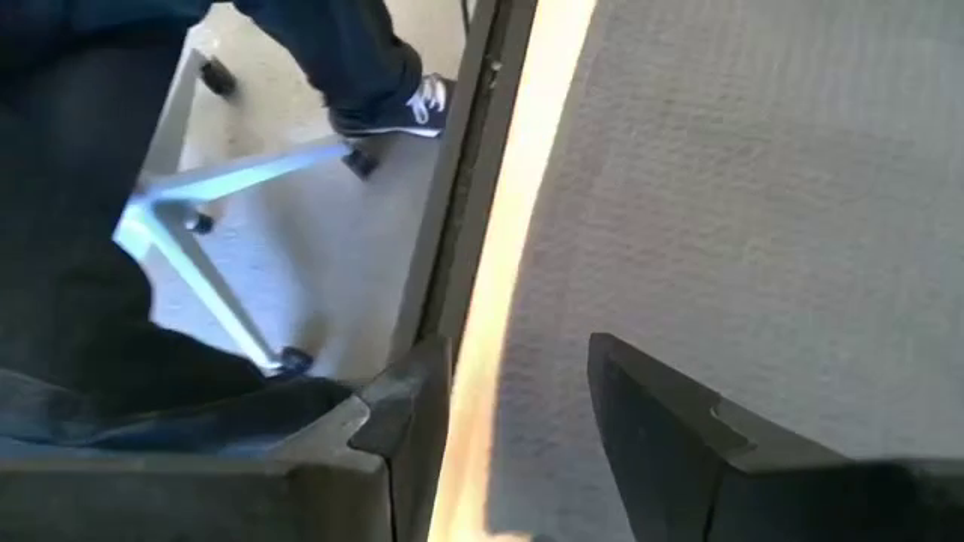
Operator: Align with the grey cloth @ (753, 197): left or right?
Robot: right
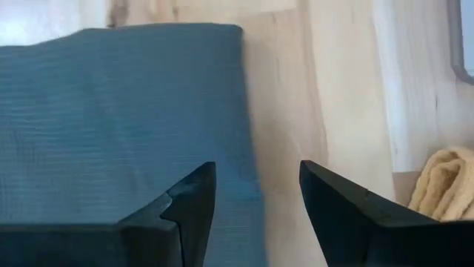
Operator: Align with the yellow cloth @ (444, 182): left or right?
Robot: right
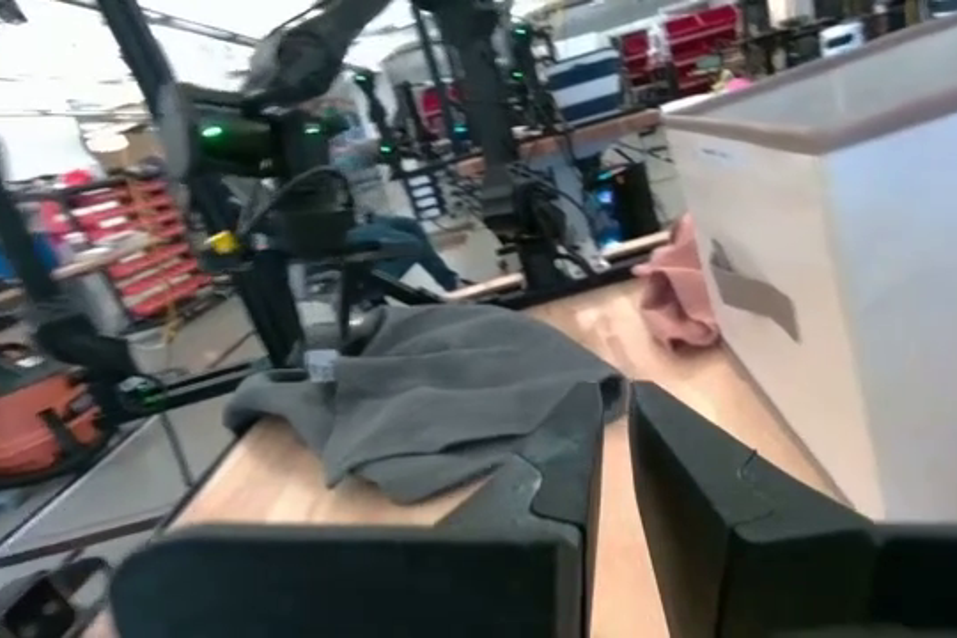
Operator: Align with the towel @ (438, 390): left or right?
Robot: left
